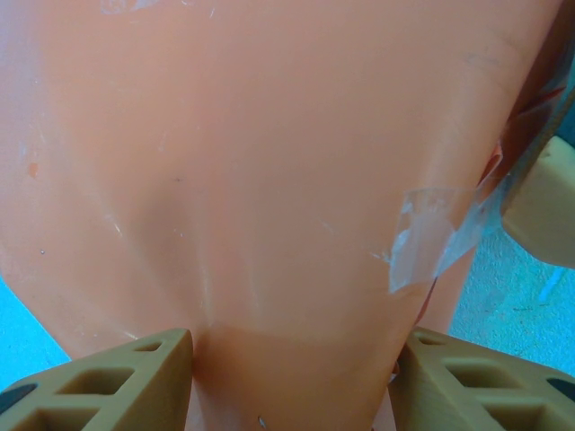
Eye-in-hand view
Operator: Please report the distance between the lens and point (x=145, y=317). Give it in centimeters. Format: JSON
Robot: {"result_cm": 10.1}
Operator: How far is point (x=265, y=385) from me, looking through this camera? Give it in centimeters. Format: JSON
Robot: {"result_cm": 7.9}
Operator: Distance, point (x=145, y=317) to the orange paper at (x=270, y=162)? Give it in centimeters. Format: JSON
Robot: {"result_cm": 5.9}
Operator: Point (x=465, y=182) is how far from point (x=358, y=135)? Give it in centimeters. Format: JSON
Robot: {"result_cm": 2.4}
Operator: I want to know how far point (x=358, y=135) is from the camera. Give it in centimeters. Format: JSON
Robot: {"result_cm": 7.7}
